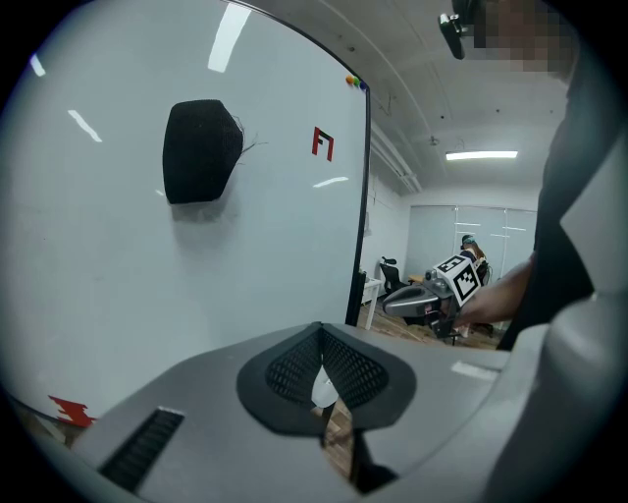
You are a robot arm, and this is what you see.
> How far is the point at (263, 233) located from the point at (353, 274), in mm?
233mm
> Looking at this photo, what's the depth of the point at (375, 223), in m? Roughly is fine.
2.67m
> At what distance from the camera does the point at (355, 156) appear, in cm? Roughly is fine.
30cm
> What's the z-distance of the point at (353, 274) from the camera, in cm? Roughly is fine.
34cm
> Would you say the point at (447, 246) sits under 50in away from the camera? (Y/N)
N
